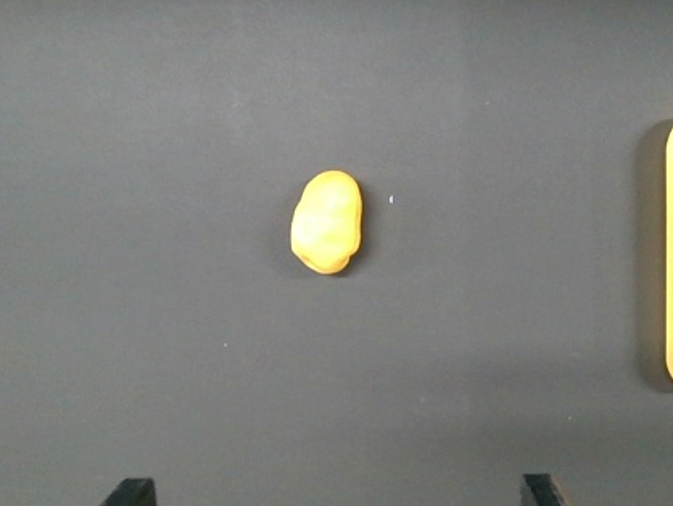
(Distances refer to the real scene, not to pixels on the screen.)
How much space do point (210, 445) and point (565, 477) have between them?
359 millimetres

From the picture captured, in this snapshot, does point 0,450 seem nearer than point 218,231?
No

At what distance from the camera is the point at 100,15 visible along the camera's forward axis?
1.991 ft

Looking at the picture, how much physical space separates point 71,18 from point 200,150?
17.0 centimetres

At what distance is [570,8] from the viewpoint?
1.852ft

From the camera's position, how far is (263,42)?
0.595 metres

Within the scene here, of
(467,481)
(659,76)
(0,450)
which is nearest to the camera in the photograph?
(659,76)

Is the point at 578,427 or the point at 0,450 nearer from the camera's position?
the point at 578,427

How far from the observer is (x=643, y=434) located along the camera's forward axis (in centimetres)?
58.8

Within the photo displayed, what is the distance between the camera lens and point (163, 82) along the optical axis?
23.87 inches

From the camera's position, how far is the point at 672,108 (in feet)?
1.843

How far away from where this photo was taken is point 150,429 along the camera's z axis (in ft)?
2.086

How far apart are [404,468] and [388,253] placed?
0.216 meters

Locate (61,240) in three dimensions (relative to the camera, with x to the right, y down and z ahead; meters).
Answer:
(-0.267, -0.011, 0.628)

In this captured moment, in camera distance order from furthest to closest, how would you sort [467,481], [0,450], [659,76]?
1. [0,450]
2. [467,481]
3. [659,76]

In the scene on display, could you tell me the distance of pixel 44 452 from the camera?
2.129 feet

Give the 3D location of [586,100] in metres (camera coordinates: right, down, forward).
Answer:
(0.233, -0.141, 0.569)

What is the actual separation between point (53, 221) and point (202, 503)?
318 millimetres

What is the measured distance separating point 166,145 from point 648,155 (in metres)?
0.454

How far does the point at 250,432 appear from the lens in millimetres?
626

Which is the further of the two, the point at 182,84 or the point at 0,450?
the point at 0,450

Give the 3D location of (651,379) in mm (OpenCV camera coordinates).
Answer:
(308, 123, 583)

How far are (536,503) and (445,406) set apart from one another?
19.27 inches
